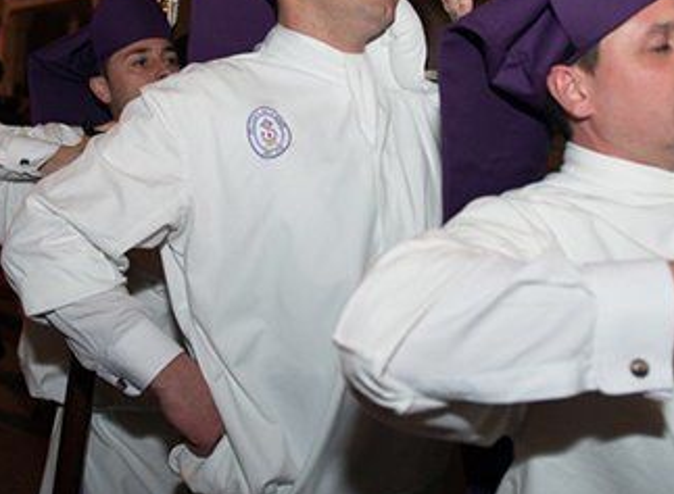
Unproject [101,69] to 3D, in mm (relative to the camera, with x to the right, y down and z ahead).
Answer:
(-787, -592, 4170)

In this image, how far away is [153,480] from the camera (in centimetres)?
348

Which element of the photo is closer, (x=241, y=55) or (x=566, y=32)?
(x=566, y=32)

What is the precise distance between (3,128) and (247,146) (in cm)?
128

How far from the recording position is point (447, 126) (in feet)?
7.30

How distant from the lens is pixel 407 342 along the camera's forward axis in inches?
61.7

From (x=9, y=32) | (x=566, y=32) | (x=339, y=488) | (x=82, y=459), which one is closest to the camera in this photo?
(x=566, y=32)

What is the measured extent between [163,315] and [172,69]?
0.98 m

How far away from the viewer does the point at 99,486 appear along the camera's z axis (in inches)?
138

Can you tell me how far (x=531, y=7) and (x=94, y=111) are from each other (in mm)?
2686

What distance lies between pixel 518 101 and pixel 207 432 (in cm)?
96

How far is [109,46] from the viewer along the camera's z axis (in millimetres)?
3997

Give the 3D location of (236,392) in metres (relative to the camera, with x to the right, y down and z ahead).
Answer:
(-0.21, 0.30, 2.60)

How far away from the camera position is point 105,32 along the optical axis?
4.00 meters

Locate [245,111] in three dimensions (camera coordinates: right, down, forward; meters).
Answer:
(-0.20, -0.29, 2.67)

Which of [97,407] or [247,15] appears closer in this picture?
[247,15]

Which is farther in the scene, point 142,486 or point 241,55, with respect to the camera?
point 142,486

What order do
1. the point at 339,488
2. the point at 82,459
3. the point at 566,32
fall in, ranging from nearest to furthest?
the point at 566,32, the point at 339,488, the point at 82,459

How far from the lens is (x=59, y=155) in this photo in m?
3.47

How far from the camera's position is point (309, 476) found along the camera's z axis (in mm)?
2571

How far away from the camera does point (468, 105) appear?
220 cm

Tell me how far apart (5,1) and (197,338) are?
2009 cm

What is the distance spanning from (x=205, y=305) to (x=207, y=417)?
0.76 feet
